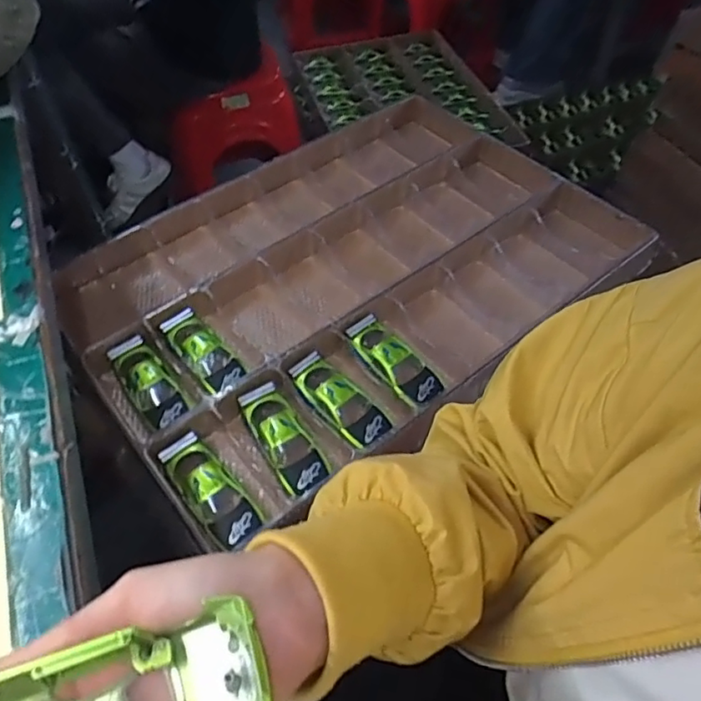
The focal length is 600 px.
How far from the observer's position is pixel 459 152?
0.859m

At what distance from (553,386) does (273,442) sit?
1.166 ft

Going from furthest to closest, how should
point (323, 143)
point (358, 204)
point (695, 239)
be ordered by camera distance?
point (695, 239) → point (323, 143) → point (358, 204)

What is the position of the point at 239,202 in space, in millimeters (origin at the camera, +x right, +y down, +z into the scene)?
(-161, -215, 879)

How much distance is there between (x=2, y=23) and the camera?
64.2 centimetres

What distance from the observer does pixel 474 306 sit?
72.0 cm

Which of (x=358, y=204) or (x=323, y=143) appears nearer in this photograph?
(x=358, y=204)

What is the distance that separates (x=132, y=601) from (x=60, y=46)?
4.740 feet

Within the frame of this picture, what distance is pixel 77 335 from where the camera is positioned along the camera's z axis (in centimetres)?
81.6

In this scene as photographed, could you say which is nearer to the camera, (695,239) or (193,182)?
(695,239)

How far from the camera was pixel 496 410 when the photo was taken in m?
0.344

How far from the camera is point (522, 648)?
0.298 metres

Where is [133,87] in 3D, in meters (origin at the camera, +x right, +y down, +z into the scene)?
(-0.505, -0.611, 1.405)

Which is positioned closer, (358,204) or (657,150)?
(358,204)

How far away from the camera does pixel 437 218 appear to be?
33.45 inches

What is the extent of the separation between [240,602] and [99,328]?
0.679 meters

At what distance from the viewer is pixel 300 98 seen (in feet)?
5.822

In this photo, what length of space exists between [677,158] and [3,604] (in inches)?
55.05

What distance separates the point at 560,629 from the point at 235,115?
4.490 feet

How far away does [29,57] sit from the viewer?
1023 mm

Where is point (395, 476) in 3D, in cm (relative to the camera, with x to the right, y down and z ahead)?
(2.3, 6.3, 30.5)

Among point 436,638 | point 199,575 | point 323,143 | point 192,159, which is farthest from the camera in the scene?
point 192,159

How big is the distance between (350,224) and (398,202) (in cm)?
8.7
